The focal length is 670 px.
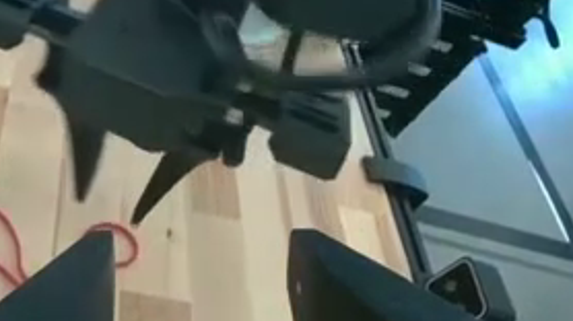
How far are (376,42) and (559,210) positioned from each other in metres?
2.318

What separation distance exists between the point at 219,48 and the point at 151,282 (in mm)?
216

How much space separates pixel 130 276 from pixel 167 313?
0.032 metres

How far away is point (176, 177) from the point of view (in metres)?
0.319

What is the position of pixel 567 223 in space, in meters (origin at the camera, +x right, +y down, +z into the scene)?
(0.865, 0.196, 2.337)

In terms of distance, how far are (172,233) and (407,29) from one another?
273 mm

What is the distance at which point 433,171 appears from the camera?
7.134ft

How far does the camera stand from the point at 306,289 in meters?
0.100

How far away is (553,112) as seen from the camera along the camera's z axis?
9.280 feet

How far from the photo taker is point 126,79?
0.737 feet

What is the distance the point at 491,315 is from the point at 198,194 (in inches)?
8.17

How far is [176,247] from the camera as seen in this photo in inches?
17.27

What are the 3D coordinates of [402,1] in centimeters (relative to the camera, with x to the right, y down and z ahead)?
(3.3, -4.8, 20.8)

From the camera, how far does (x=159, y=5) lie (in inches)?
9.68

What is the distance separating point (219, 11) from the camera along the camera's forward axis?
0.254m

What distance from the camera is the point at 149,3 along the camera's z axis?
245 millimetres

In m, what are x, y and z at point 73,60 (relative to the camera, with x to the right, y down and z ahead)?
(-0.075, -0.035, 0.224)
